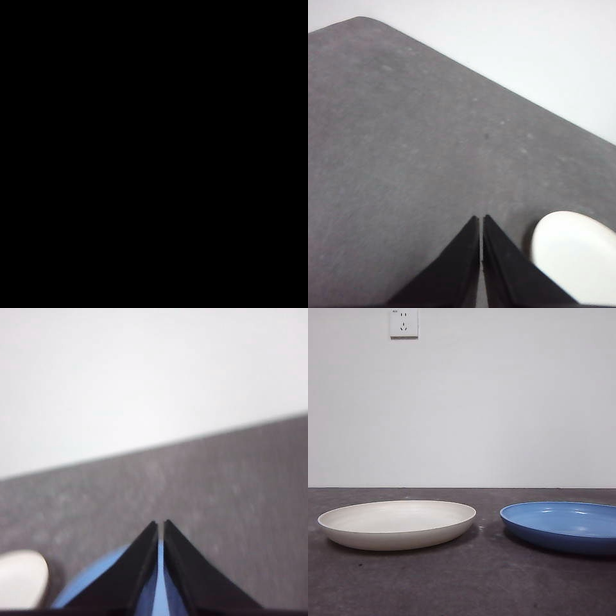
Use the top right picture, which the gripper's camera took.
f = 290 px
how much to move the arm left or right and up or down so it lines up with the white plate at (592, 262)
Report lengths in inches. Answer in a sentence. 5.6 inches right and 7.6 inches down should do it.
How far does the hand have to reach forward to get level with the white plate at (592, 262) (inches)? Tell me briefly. About 7.9 inches, forward only.
